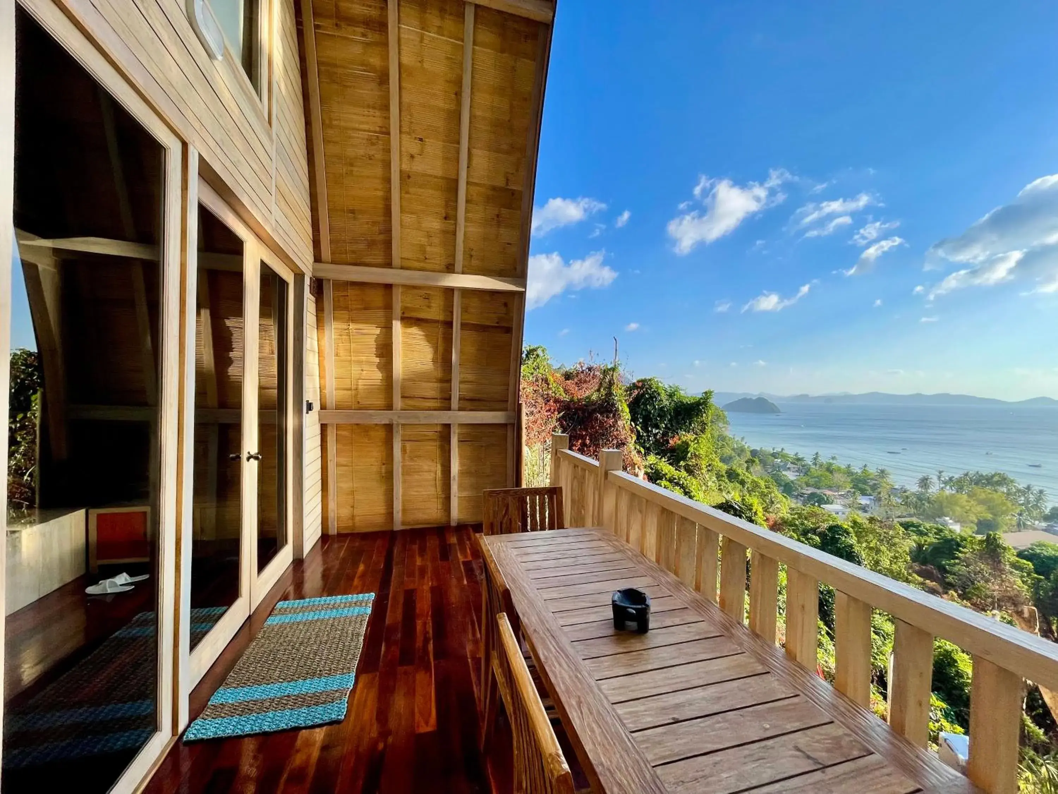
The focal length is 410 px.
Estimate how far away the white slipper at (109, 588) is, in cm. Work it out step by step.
Edges: (85, 592), (133, 586)
Actual size across the line of sight ≈ 16.1 cm
Size in pixels = sqrt((133 - 85)^2 + (592 - 586)^2) = 48 px
Depth = focal length * actual size / size in pixels = 410 * 16.1 / 48 = 137.5 cm
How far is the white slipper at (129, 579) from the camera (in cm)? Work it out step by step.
Edges: (109, 578), (149, 578)
Actual size across the line of sight ≈ 13.6 cm
Size in pixels = 149 - 109 = 40 px
Depth = focal length * actual size / size in pixels = 410 * 13.6 / 40 = 139.4 cm
